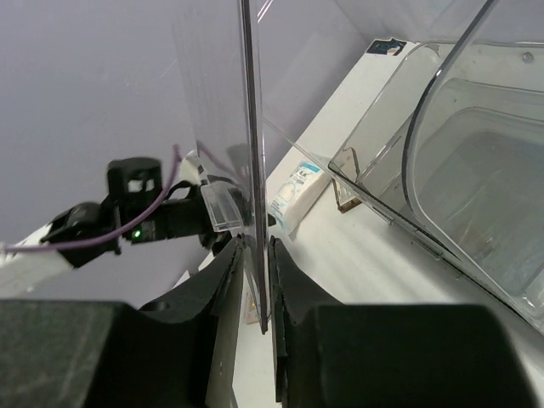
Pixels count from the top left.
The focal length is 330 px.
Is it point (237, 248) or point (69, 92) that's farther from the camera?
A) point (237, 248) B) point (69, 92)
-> B
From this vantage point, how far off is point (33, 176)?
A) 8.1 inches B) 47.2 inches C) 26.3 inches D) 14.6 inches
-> C
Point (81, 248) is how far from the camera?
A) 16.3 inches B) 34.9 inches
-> A
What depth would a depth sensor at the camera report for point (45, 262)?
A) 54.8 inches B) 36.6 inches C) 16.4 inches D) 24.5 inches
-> C
